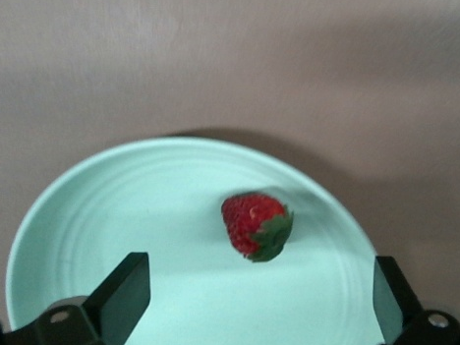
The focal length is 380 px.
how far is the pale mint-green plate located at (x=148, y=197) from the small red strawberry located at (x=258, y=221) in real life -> 2.5 in.
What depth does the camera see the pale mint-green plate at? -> 8.0 in.
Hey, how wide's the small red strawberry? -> 1.3 in.
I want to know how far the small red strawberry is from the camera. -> 7.1 in.
